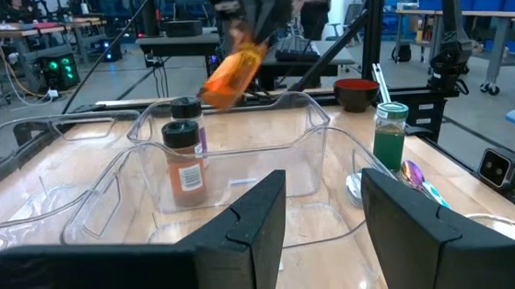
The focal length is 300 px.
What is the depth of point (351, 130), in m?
0.640
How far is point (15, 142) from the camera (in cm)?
60.1
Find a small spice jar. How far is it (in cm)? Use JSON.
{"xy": [179, 131], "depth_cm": 36.4}
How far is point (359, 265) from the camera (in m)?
0.307
